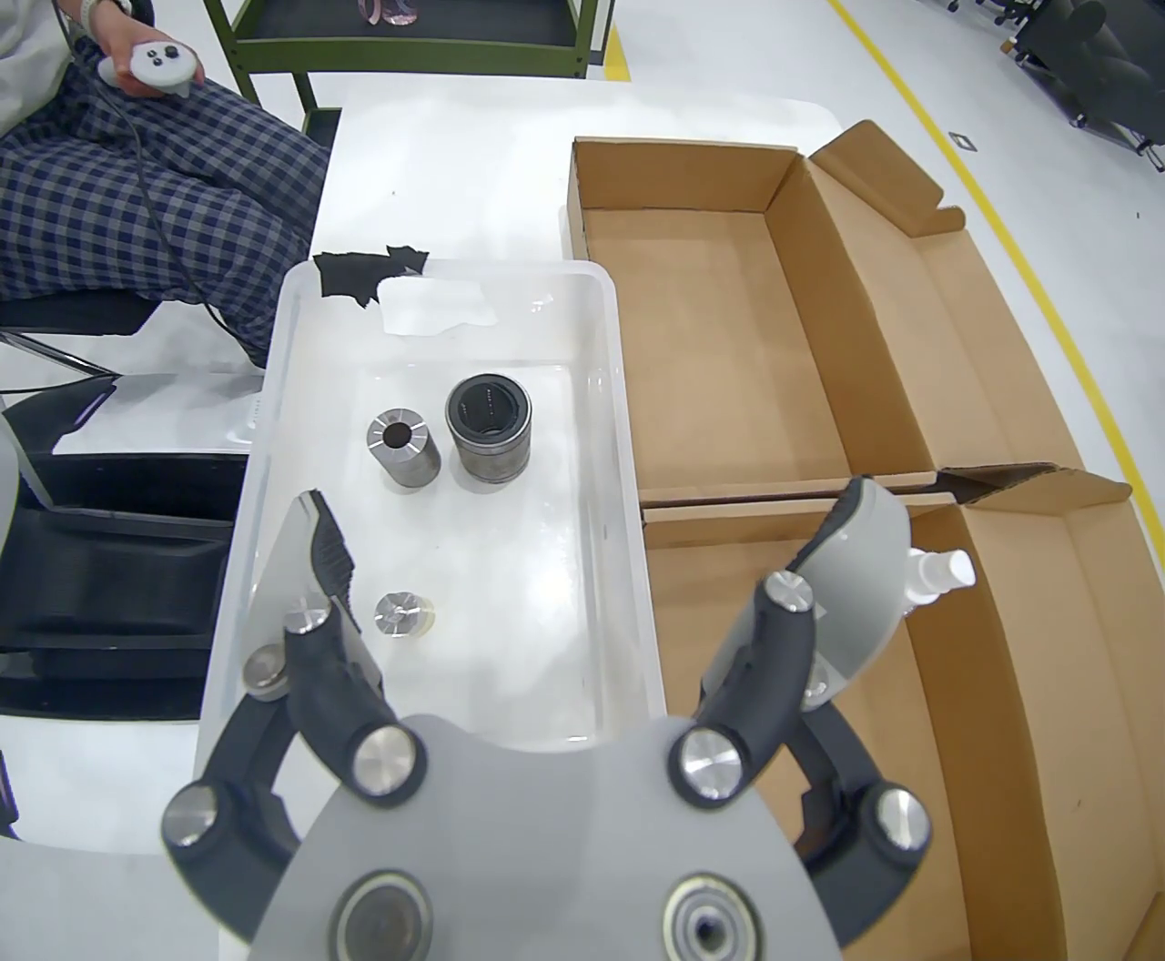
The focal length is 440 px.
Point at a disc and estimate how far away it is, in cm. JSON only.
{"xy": [402, 613], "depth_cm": 24.4}
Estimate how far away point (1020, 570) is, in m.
0.270
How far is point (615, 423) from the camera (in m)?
0.236
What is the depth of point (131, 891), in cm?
41.6
